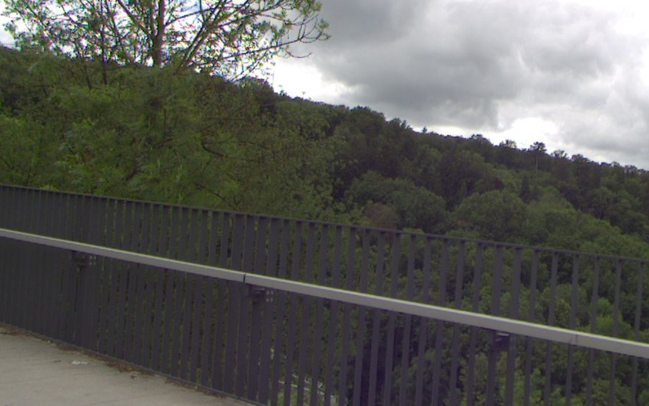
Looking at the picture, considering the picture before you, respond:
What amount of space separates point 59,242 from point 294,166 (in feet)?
18.0

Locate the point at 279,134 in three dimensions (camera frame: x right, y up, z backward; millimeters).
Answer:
(-673, 1025, -12312)

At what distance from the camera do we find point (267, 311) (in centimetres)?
541

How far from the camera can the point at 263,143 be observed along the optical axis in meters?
12.3

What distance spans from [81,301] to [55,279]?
47 centimetres

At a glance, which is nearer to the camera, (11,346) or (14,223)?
(11,346)

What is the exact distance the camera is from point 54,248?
7103 mm

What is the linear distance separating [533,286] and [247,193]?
29.0 ft

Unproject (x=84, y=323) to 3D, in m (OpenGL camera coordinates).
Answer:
(-2.03, -1.01, -6.79)

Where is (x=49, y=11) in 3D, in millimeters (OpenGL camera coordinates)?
(-3655, 2482, -11109)

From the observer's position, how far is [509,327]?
3.96 meters

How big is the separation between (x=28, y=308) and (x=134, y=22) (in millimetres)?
3249

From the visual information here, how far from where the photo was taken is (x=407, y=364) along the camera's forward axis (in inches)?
178

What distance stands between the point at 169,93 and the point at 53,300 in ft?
8.67

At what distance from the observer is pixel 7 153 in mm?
11492

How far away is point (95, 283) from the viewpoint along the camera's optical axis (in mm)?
6735

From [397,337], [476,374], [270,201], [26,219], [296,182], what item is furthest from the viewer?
[270,201]

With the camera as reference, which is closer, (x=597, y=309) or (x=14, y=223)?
(x=597, y=309)

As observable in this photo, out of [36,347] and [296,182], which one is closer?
[36,347]

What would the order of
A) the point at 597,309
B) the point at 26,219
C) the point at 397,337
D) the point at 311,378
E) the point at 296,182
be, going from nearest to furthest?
1. the point at 597,309
2. the point at 397,337
3. the point at 26,219
4. the point at 296,182
5. the point at 311,378

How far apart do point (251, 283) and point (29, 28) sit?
877 centimetres

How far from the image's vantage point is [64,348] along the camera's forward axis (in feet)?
22.4

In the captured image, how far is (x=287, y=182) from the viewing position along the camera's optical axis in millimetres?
12639
